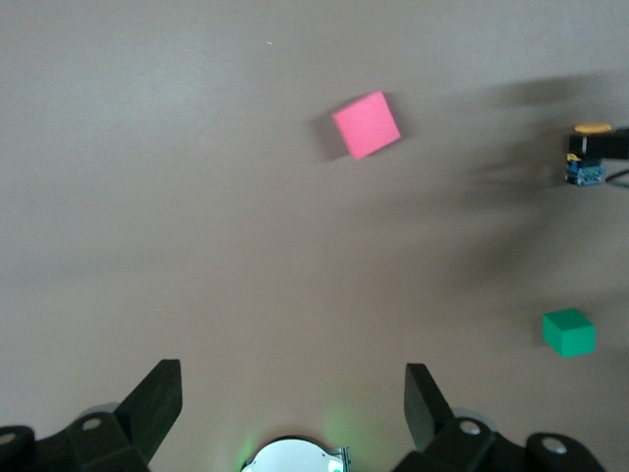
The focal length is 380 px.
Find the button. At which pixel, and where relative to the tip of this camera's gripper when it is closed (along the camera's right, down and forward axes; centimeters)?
(593, 129), offset (36.6, -20.5, 32.3)

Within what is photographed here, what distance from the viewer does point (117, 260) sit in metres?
0.56

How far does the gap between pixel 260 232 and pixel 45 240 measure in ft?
1.02

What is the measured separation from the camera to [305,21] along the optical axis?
46.0 centimetres

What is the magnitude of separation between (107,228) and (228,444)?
43.4 cm

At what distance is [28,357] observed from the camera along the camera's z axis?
0.61 m

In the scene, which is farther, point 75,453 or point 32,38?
point 32,38

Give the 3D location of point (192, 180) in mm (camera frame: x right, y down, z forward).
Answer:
(-172, -82, 521)

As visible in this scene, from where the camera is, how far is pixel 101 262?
55.8cm

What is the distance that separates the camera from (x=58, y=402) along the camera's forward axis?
2.101ft

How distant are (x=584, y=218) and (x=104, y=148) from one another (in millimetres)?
686

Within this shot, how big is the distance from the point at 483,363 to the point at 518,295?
13.3 centimetres

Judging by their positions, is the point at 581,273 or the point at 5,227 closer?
the point at 5,227

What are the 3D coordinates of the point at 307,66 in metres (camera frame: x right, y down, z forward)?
(-0.013, -0.219, 0.477)

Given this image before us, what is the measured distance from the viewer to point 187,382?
63.3 centimetres

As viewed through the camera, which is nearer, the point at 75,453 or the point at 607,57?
the point at 75,453

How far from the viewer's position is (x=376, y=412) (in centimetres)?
66.7

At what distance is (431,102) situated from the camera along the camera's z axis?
496 mm
